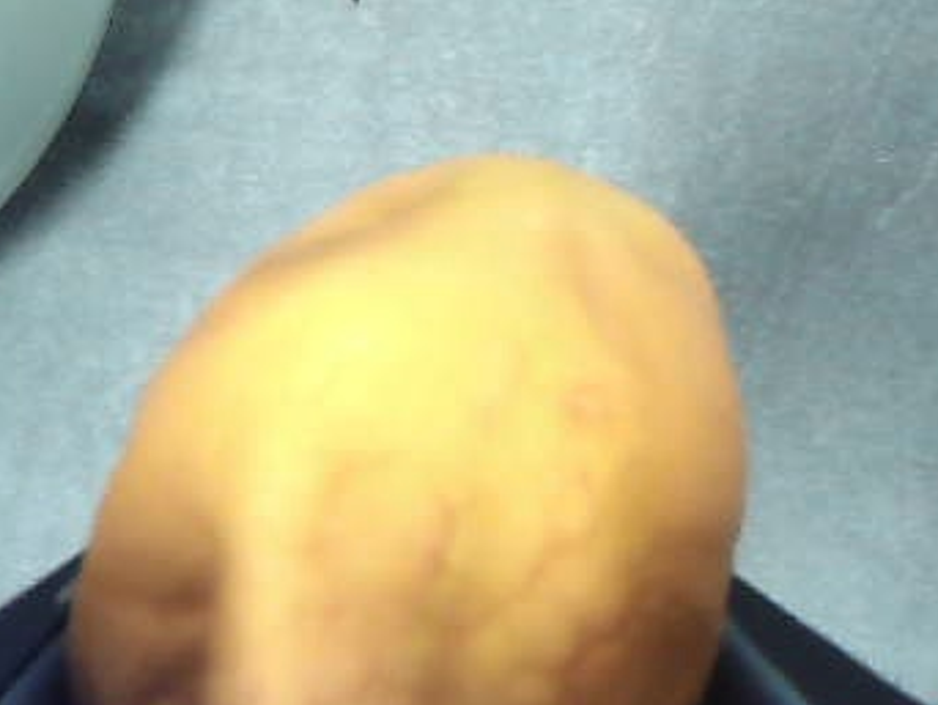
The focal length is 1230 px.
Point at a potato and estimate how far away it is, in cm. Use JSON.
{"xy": [412, 533], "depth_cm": 8.6}
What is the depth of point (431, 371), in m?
0.09
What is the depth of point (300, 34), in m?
0.33
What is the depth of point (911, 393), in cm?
29.0
